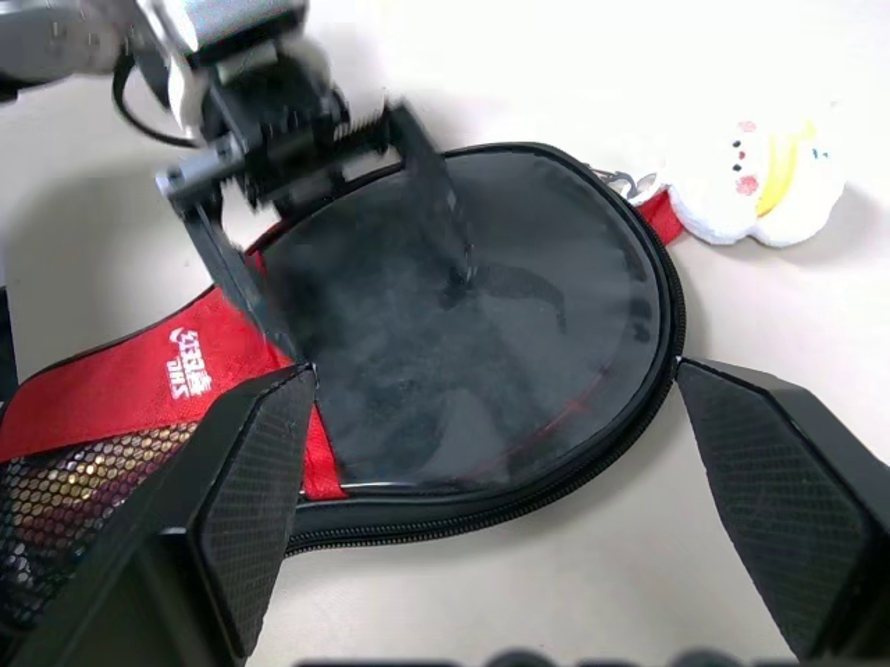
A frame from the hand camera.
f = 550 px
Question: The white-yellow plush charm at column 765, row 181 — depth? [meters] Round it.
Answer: roughly 0.22 m

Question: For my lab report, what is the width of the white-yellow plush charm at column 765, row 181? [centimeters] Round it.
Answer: roughly 5 cm

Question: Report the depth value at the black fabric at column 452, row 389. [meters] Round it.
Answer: roughly 0.20 m

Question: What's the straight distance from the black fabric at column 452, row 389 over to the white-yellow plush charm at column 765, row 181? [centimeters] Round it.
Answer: roughly 15 cm

